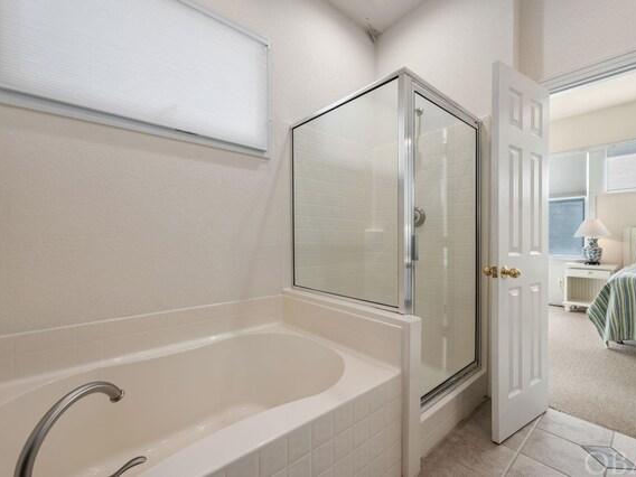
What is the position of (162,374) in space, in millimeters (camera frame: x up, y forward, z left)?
(-668, 1449, 761)

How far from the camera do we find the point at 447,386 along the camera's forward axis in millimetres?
1718

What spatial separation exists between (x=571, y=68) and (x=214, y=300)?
2.53 m

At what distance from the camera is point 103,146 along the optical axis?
1379 millimetres

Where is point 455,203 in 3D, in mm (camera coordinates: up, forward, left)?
(242, 2006, -941)

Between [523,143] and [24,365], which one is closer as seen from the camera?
[24,365]

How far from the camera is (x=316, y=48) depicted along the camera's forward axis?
221 cm

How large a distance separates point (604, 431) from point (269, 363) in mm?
1867

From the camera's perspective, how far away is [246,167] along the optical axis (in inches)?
72.5

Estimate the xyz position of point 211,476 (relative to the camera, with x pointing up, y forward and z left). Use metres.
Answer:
(-0.60, 0.74, 0.27)

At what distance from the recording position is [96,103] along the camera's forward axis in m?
1.35

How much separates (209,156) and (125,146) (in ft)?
1.33

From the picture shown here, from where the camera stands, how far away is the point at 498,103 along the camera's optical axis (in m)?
1.51

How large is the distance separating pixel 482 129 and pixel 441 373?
164cm

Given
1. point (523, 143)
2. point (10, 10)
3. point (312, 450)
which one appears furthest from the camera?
point (523, 143)

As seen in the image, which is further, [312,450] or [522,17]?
[522,17]

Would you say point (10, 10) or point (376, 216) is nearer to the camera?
point (10, 10)

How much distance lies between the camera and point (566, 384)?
2086 millimetres

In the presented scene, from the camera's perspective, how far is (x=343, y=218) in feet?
7.58

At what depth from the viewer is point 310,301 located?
1782 mm

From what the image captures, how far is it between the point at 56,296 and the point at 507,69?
2.45 m

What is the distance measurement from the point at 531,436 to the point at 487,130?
6.10 ft

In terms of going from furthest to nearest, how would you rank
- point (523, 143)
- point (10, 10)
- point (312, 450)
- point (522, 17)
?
1. point (522, 17)
2. point (523, 143)
3. point (10, 10)
4. point (312, 450)
